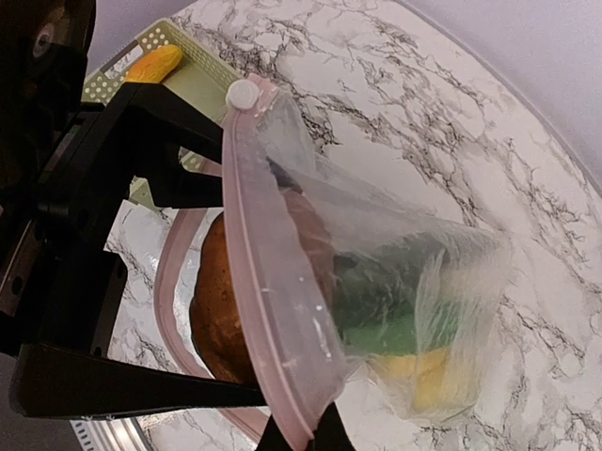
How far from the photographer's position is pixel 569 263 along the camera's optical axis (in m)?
0.305

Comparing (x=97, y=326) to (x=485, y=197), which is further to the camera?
(x=485, y=197)

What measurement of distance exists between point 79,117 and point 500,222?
41.2 cm

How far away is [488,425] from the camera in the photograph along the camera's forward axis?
0.272 metres

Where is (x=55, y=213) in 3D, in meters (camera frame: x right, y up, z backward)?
(-0.073, 0.003, -0.082)

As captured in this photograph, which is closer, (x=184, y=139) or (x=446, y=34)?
(x=184, y=139)

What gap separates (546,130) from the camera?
0.360 metres

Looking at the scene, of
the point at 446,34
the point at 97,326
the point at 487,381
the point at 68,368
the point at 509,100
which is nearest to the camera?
the point at 68,368

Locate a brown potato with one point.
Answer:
(209, 300)

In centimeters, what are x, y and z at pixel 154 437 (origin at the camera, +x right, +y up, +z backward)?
(-17.9, -27.8, -33.0)

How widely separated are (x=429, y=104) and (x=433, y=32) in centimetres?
16.7

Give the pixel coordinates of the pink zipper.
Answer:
(246, 272)

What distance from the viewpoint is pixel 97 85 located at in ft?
1.512

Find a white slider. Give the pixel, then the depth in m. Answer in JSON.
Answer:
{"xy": [243, 92], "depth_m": 0.138}

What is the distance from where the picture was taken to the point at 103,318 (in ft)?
0.371

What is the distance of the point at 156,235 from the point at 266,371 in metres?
0.389

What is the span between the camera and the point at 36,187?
82 millimetres

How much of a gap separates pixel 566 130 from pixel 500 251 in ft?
0.761

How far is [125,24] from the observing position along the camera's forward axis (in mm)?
588

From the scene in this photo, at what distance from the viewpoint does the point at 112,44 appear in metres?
0.610
